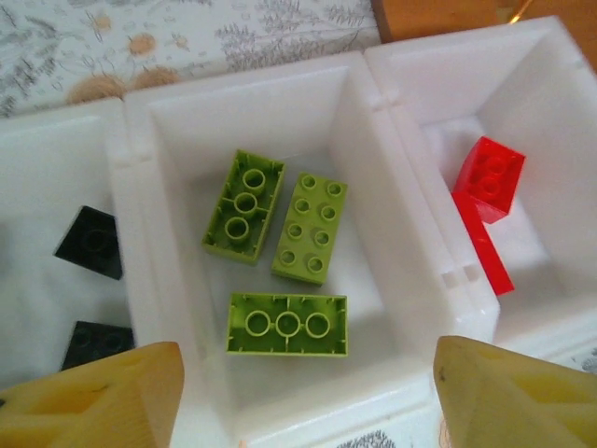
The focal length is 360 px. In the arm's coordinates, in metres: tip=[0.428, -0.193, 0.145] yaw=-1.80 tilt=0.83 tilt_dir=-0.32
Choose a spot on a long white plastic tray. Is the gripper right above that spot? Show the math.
Long white plastic tray: at (131, 234)
Where the gripper would land: (286, 363)
Gap right in the picture ~ -0.068 m
Gap up in the picture ~ 0.049 m
Picture right, in the arm's axes = (cos(yaw), sin(yaw)) = (cos(-1.80), sin(-1.80)) = (-0.227, -0.974)
Picture up, in the arm's axes = (-sin(yaw), cos(yaw)) = (0.974, -0.227)
Move = gap right * picture right + gap up * picture up = -0.068 * (-0.227, -0.974) + 0.049 * (0.974, -0.227) = (0.063, 0.055) m
Goal = tip + move = (0.428, -0.193) + (0.063, 0.055) = (0.491, -0.138) m
Distance to move = sqrt(0.063**2 + 0.055**2) = 0.084 m
Lined up (within 0.02 m)? 0.084 >= 0.02, so no
